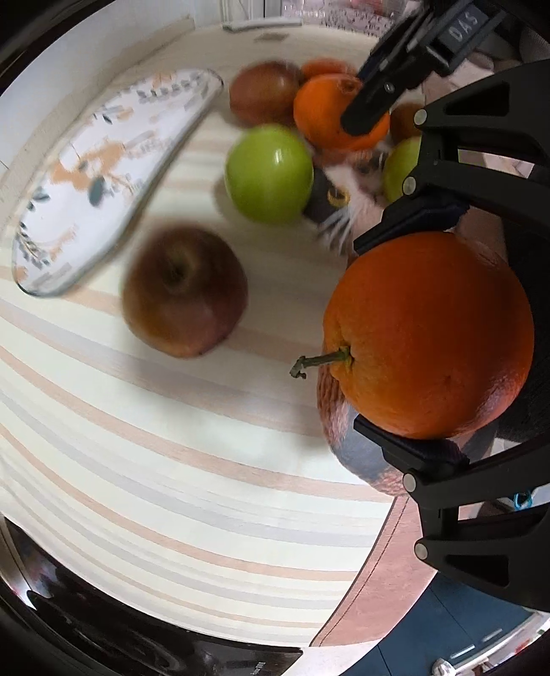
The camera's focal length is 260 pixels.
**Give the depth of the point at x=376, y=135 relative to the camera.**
approx. 0.091m

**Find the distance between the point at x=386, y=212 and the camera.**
approx. 0.086m

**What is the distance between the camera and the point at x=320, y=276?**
approx. 0.149m

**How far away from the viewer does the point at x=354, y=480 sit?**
approx. 0.136m

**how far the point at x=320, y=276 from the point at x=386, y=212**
approx. 0.067m

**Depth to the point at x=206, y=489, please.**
approx. 0.133m

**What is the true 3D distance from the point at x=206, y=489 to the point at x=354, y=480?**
approx. 0.090m

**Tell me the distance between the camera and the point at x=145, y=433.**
approx. 0.135m

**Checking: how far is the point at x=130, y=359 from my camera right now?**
approx. 0.140m

